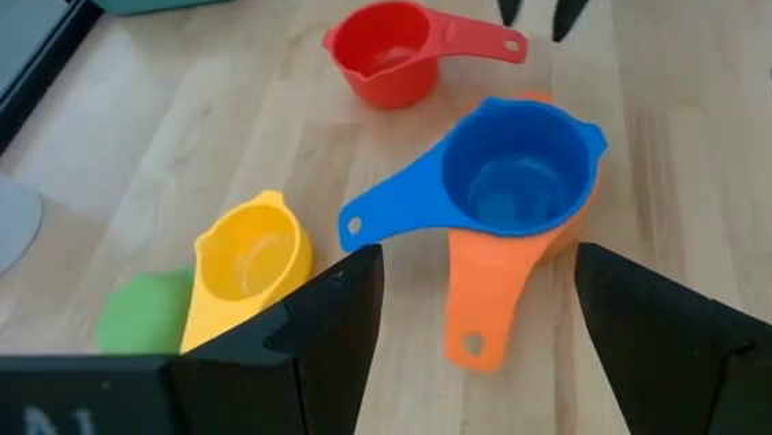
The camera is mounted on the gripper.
Which answer, left or right, is the mistaken side of the gripper where the red cup at (390, 40) sits in the camera view?
Right
A curtain is raised over the photo from its bottom edge. Which of the blue plastic measuring cup at (499, 182) or the red cup at (390, 40) gets covered first?
The blue plastic measuring cup
